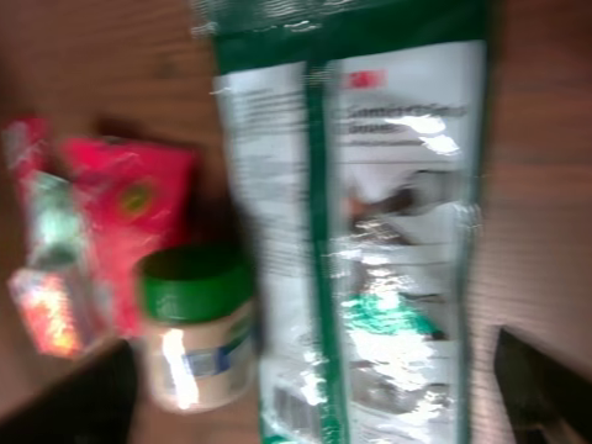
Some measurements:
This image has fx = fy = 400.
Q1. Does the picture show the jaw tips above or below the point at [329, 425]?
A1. In the picture, the jaw tips are above the point at [329, 425].

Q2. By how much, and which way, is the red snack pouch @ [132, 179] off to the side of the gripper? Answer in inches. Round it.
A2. Roughly 5in to the left.

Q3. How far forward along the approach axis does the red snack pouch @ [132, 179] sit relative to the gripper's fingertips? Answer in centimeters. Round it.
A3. 18cm forward.

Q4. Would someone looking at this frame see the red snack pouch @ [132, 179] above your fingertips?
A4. Yes.

